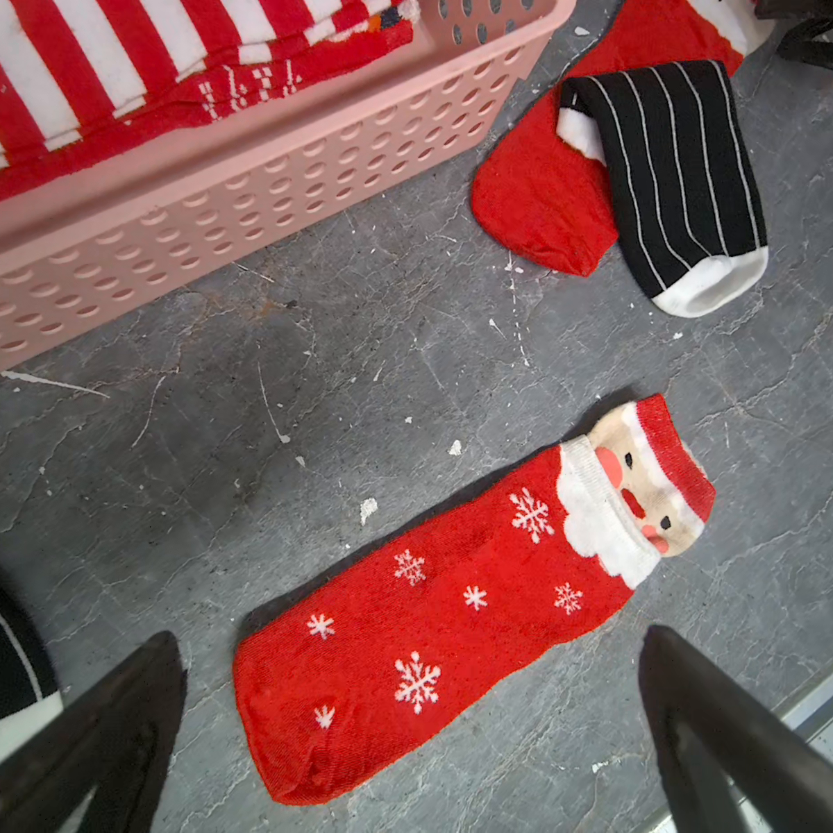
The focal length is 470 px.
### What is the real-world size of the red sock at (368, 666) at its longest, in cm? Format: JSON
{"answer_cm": 24.6}

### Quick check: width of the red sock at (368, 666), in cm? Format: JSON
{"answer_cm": 7.8}

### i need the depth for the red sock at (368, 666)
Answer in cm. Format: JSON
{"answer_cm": 20.9}

